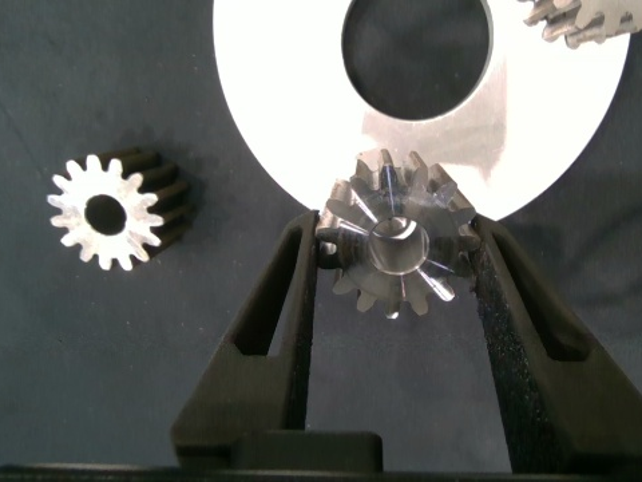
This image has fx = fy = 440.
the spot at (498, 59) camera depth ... 14.0 centimetres
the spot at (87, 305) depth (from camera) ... 19.9 centimetres
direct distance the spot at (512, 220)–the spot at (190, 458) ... 14.0 centimetres
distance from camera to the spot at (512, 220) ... 16.2 centimetres
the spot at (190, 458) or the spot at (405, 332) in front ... the spot at (190, 458)
